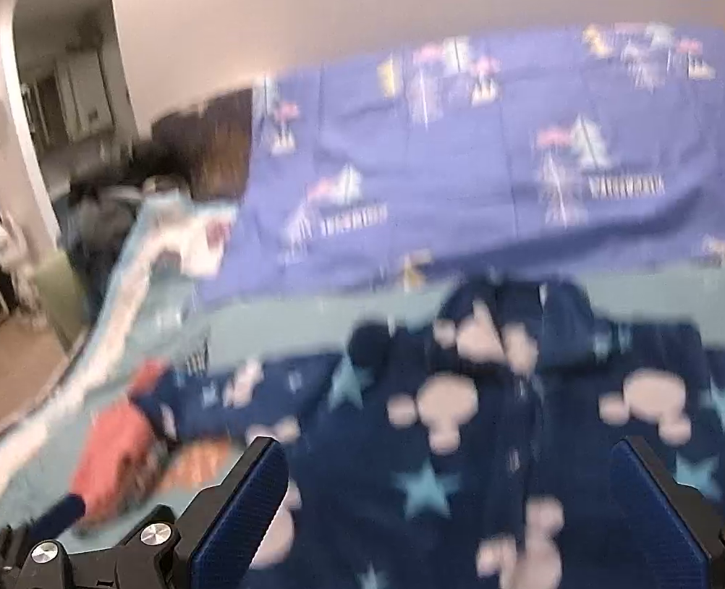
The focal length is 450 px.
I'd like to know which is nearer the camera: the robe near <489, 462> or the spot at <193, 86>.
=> robe near <489, 462>
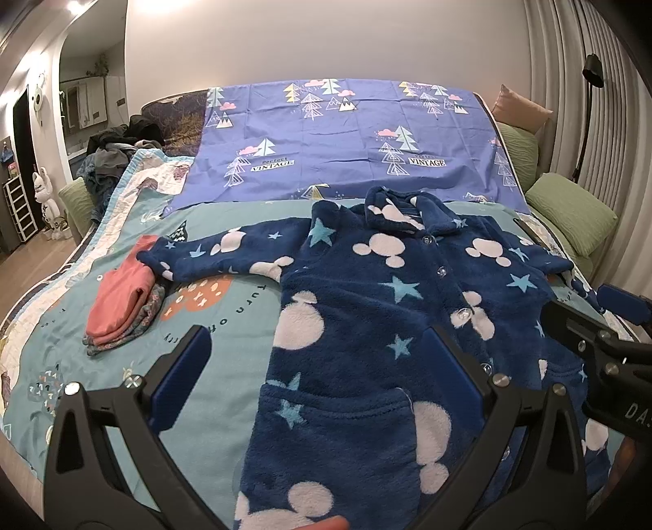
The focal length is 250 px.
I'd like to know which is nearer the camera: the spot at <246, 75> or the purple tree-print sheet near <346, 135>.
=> purple tree-print sheet near <346, 135>
